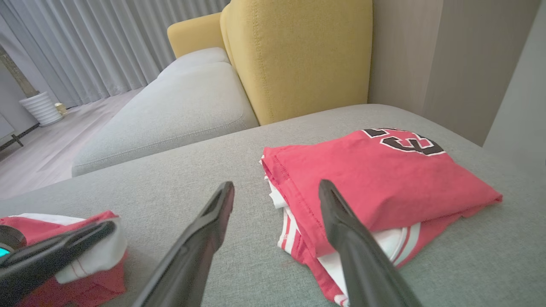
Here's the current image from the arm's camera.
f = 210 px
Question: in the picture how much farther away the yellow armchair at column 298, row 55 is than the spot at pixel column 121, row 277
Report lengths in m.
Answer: 0.284 meters

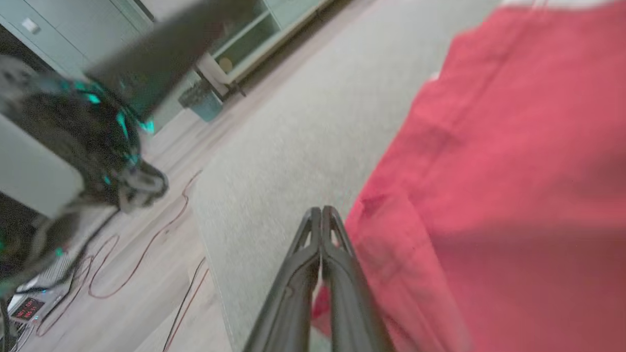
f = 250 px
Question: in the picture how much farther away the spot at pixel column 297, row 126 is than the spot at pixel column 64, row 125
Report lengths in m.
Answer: 0.244 meters

